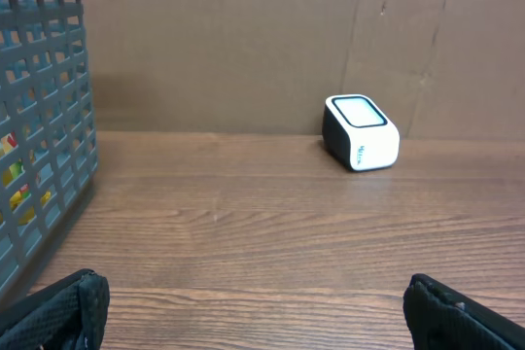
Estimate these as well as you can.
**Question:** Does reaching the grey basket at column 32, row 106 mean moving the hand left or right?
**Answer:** left

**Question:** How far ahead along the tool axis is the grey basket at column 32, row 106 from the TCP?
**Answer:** approx. 182 mm

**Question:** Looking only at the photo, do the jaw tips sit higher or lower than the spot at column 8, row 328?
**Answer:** higher

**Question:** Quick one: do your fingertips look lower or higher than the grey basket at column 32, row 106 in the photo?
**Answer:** lower

